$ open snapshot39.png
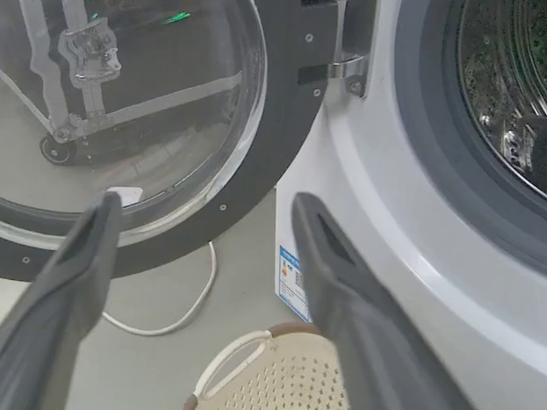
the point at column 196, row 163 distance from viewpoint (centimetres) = 35.5
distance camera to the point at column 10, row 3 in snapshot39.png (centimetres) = 26.2
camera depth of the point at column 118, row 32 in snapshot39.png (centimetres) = 29.4
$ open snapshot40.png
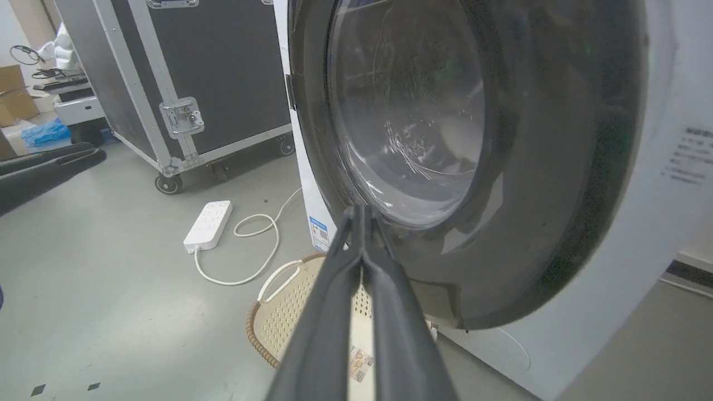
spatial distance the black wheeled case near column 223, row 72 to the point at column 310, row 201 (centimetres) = 68.5
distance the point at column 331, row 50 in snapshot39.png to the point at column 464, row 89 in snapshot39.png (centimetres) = 14.3
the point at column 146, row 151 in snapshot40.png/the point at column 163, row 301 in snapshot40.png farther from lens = point at column 146, row 151 in snapshot40.png
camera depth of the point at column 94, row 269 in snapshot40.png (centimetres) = 78.7
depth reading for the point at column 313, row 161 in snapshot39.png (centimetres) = 52.9
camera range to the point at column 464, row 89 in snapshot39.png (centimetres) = 45.4
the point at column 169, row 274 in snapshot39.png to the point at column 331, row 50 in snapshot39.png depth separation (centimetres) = 39.0
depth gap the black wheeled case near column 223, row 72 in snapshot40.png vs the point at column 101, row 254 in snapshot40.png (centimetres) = 14.8
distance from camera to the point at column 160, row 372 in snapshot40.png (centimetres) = 53.3
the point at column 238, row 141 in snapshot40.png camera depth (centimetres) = 113.7
